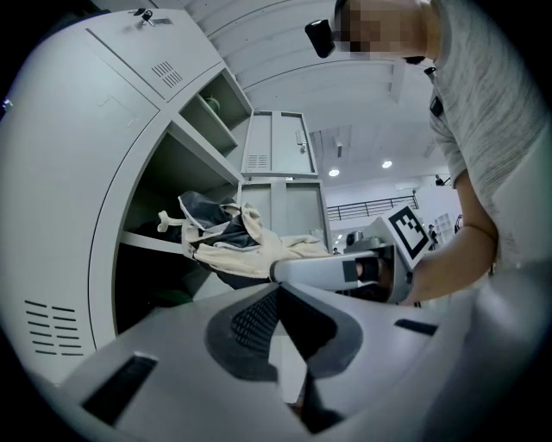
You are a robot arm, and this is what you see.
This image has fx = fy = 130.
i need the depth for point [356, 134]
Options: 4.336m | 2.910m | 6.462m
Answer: 2.910m
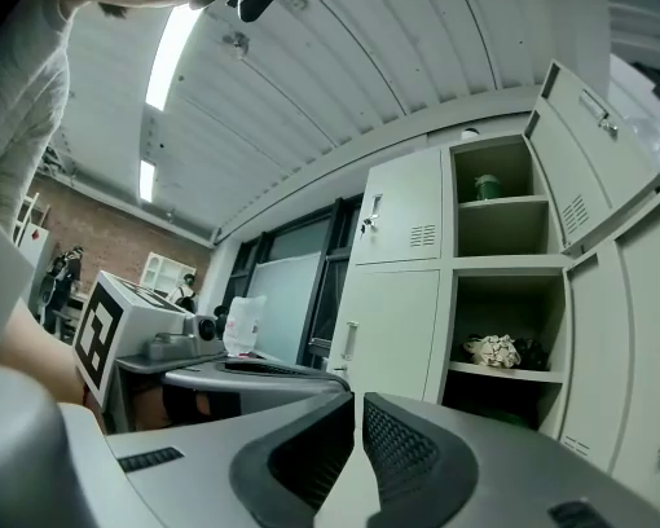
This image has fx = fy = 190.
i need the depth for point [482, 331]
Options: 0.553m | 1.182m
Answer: 0.553m
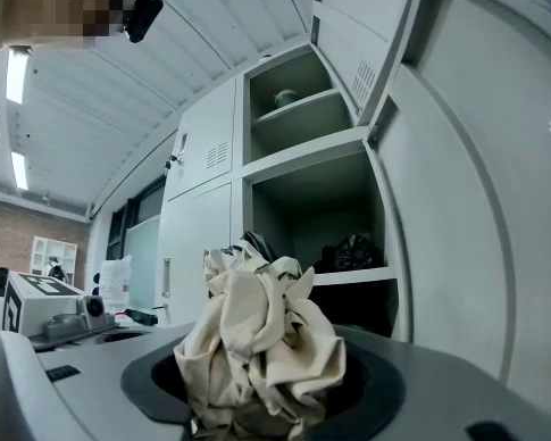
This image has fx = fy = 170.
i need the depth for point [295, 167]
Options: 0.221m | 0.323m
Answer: 0.323m
